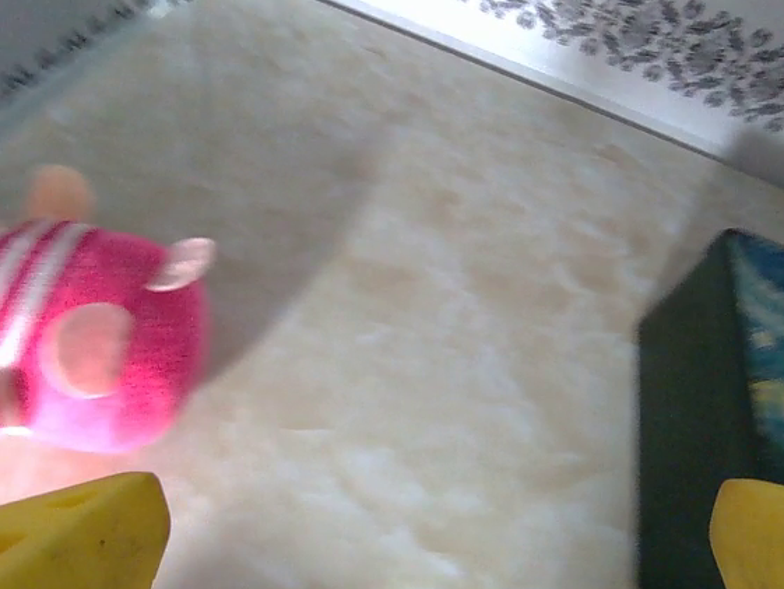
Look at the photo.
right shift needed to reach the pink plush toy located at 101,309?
No.
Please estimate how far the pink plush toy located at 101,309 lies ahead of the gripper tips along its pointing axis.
3.7 inches.
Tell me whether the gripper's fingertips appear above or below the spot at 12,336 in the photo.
Below.
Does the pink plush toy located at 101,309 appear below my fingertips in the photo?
No.
